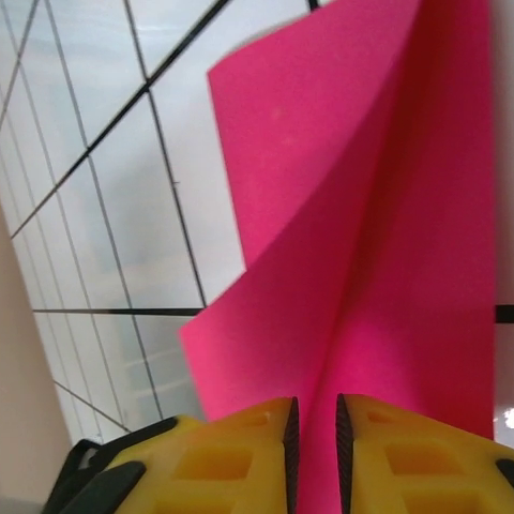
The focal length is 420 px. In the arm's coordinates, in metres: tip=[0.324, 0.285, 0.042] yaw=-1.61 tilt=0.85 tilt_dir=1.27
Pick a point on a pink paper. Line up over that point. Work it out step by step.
Pink paper: pixel (356, 120)
Going straight down, the gripper lands at: (393, 374)
Offset right in the image ≈ -0.013 m
Offset up in the image ≈ 0.064 m
Image right, in the arm's axes = (cos(yaw), sin(yaw)) = (cos(-1.61), sin(-1.61)) = (-0.039, -0.999)
Image up, in the arm's axes = (-sin(yaw), cos(yaw)) = (0.999, -0.039)
Move = offset right × image right + offset up × image up = -0.013 × (-0.039, -0.999) + 0.064 × (0.999, -0.039) = (0.064, 0.010) m
New position = tip + move = (0.324, 0.285) + (0.064, 0.010) = (0.388, 0.295) m
Length of the move = √(0.064² + 0.010²) = 0.065 m
Lined up to begin with (within 0.02 m)? 0.065 ≥ 0.02, so no
